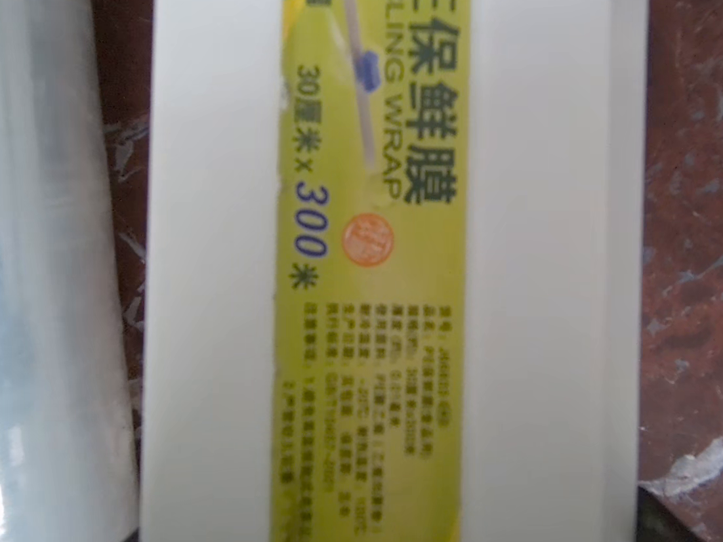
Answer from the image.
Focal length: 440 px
To get the tool pointing straight at the yellow-green label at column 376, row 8, which way do I go and by how much?
Answer:
0.2 in left; 3.5 in up
How much further along its pointing direction must the tool tip go to reach the level of the yellow-green label?
Answer:
Roughly 0.5 in
